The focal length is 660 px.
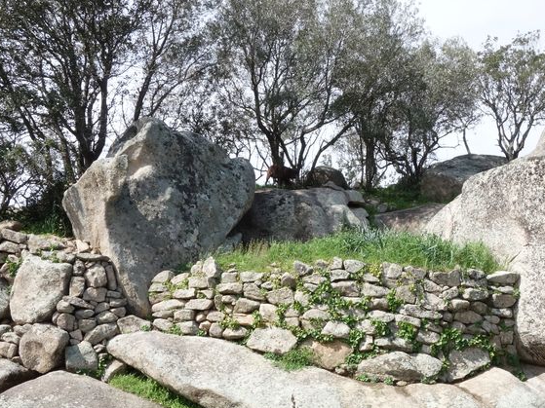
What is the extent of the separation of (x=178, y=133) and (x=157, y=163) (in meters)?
1.05

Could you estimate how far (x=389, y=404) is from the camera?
32.6 feet

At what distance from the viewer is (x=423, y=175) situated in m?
23.1

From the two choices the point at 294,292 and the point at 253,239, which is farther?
the point at 253,239

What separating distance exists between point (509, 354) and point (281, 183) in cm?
1160

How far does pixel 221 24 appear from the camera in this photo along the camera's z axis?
66.3ft

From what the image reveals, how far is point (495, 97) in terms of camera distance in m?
26.4

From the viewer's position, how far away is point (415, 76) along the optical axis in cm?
2260

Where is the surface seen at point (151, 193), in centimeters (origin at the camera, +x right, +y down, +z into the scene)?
(-238, -20, 1331)

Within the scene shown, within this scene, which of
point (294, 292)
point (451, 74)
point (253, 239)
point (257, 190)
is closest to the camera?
point (294, 292)

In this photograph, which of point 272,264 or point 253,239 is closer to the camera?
point 272,264

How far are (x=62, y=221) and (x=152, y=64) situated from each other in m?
5.44

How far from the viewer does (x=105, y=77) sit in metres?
16.9

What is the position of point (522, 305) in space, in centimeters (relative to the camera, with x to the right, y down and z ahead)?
(447, 181, 1147)

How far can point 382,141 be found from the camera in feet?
79.4

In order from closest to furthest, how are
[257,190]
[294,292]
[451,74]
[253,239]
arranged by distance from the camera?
1. [294,292]
2. [253,239]
3. [257,190]
4. [451,74]

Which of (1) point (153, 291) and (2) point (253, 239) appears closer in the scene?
(1) point (153, 291)

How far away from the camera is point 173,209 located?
13417 millimetres

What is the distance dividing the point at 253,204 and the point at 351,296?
6024 millimetres

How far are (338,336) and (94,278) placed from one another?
184 inches

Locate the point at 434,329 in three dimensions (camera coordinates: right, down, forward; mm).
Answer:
(2823, 2193, 11240)

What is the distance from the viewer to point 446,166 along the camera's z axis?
22.7 meters

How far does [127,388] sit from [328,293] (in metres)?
3.72
